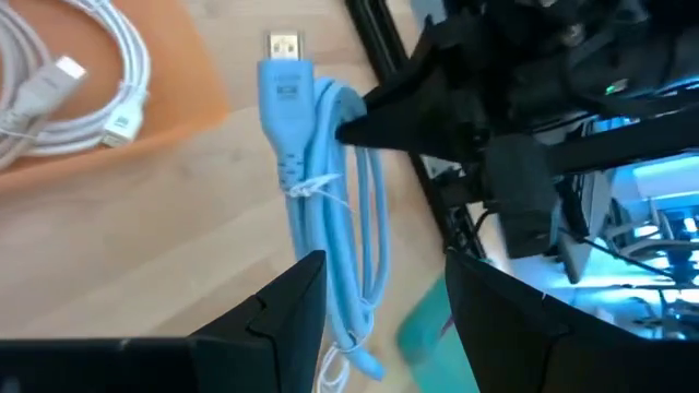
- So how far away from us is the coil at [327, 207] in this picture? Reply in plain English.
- Close to 13.8 centimeters.
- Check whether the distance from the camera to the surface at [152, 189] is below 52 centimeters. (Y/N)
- Y
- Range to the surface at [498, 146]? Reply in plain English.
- About 13.6 centimeters from the camera.
